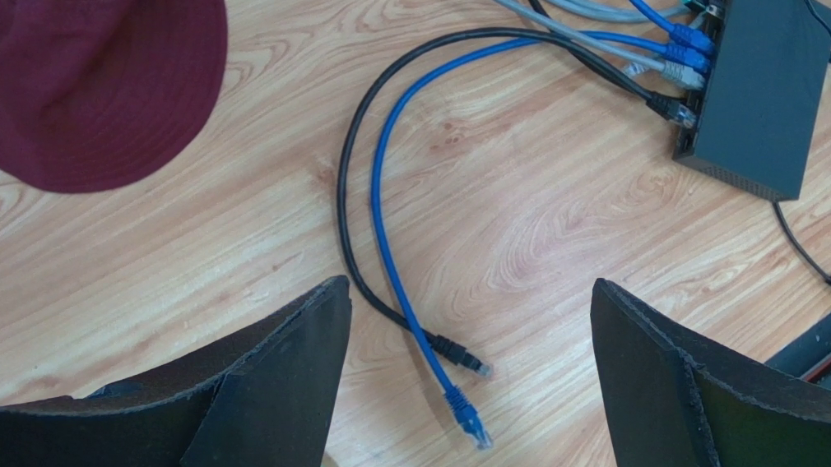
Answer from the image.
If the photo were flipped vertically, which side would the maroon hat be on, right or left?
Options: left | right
left

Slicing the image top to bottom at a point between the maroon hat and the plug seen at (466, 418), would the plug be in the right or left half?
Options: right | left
right

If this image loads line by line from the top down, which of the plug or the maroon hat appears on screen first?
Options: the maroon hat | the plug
the maroon hat

